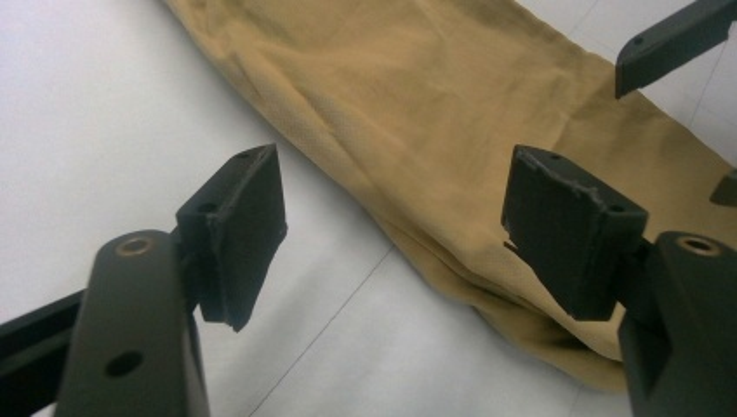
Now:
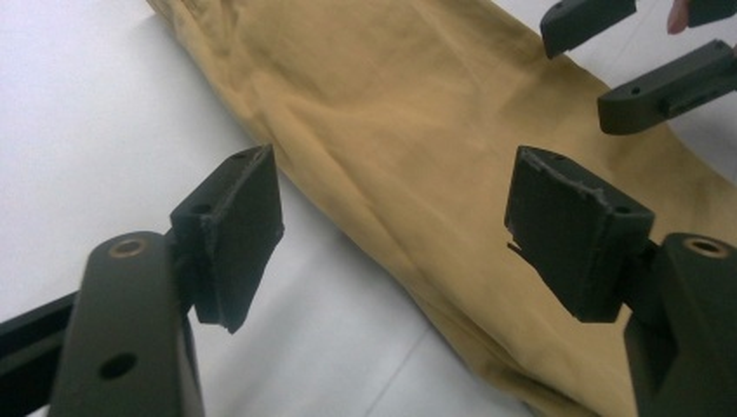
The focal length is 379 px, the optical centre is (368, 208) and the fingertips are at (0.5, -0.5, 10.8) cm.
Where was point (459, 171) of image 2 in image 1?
[419, 108]
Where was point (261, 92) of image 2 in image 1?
[234, 36]
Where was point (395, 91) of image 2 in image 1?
[360, 38]
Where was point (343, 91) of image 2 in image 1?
[311, 36]
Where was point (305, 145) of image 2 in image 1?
[274, 82]
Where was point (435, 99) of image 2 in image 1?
[398, 46]
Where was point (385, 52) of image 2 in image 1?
[351, 4]
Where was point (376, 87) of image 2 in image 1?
[342, 34]
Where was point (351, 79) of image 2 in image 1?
[319, 26]
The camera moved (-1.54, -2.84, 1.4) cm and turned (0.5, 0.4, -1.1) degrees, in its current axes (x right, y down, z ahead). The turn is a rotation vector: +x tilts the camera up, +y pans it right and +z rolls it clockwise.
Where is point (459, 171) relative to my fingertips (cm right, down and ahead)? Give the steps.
Same point in image 1: (419, 108)
Lens distortion: small
Without the rotation = (419, 108) rotated by (-0.5, -0.4, 1.1) degrees = (418, 113)
Shift in y = 113 - 171 = -58 px
Pixels from centre = 113 - 208 = -95 px
Depth = (focal length × move down - pixels from centre × move ahead) / shift = (379 × (-2.84) - (-95) × 1.4) / (-58) = (-1076.36 - (-133)) / (-58) = -943.36 / (-58) = 16.3 cm
Right of the camera = (x - centre x) × depth / focal length = (459 - 368) × 16.3 / 379 = 3.9 cm
Down from the camera = (y - centre y) × depth / focal length = (171 - 208) × 16.3 / 379 = -1.6 cm
From the fingertips = (right, down, depth) - fingertips = (3.9, -1.6, 16.3) - (0.5, -0.5, 10.8) = (3.4, -1.1, 5.5) cm
Between the fingers? no
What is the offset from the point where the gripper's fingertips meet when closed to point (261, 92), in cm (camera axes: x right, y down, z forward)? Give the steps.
Same point in image 1: (234, 36)
Lens distortion: small
Without the rotation = (234, 36) rotated by (-0.5, -0.4, 1.1) degrees = (235, 37)
Shift in y = 37 - 92 = -55 px
Pixels from centre = 37 - 208 = -171 px
Depth = (focal length × move down - pixels from centre × move ahead) / shift = (379 × (-2.84) - (-171) × 1.4) / (-55) = (-1076.36 - (-239.4)) / (-55) = -836.96 / (-55) = 15.2 cm
Right of the camera = (x - centre x) × depth / focal length = (261 - 368) × 15.2 / 379 = -4.3 cm
Down from the camera = (y - centre y) × depth / focal length = (92 - 208) × 15.2 / 379 = -4.7 cm
From the fingertips = (right, down, depth) - fingertips = (-4.3, -4.7, 15.2) - (0.5, -0.5, 10.8) = (-4.8, -4.2, 4.4) cm
Between the fingers? no
